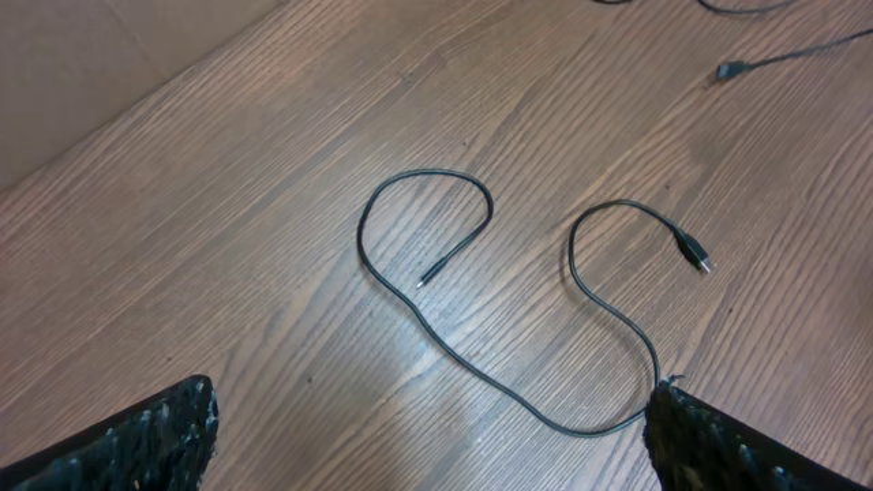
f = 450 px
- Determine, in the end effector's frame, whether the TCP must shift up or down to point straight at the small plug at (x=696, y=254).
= down
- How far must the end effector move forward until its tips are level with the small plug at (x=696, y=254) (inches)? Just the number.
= 12.6
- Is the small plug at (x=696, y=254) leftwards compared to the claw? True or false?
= false
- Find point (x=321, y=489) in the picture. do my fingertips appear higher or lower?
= higher
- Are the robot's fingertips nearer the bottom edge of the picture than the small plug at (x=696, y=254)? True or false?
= true
